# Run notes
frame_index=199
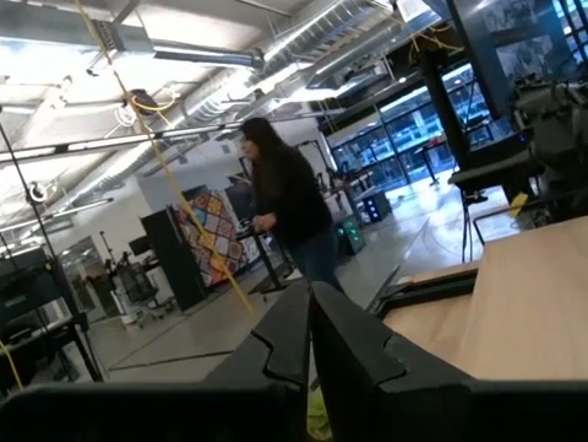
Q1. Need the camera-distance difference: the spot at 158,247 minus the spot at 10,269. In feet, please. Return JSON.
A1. {"answer_ft": 8.6}

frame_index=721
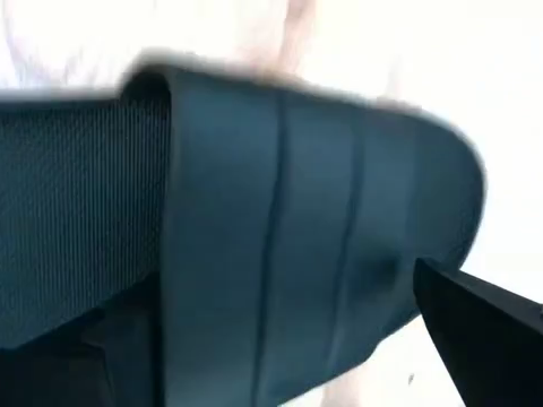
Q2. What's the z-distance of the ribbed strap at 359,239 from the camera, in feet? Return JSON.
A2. {"answer_ft": 0.4}

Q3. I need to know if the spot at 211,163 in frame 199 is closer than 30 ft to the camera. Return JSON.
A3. {"answer": true}

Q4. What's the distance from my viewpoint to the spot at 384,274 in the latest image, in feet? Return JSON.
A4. {"answer_ft": 0.4}

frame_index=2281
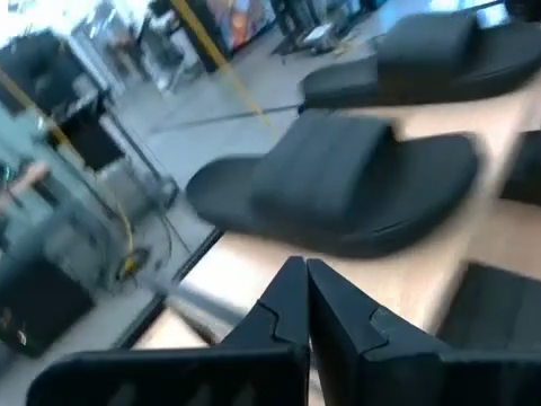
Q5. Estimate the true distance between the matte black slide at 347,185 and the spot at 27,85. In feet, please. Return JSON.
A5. {"answer_ft": 8.3}

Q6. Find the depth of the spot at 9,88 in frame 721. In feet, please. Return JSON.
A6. {"answer_ft": 0.4}

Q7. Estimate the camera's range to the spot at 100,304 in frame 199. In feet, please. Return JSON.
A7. {"answer_ft": 15.6}

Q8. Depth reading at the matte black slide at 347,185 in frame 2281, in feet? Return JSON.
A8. {"answer_ft": 0.7}

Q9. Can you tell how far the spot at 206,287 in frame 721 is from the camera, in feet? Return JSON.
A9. {"answer_ft": 0.3}

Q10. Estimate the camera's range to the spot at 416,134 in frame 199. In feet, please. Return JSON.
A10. {"answer_ft": 16.3}

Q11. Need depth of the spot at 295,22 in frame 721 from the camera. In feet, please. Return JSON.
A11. {"answer_ft": 0.5}

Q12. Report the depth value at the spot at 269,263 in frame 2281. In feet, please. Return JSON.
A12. {"answer_ft": 0.9}

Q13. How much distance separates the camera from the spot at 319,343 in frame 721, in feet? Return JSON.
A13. {"answer_ft": 0.4}

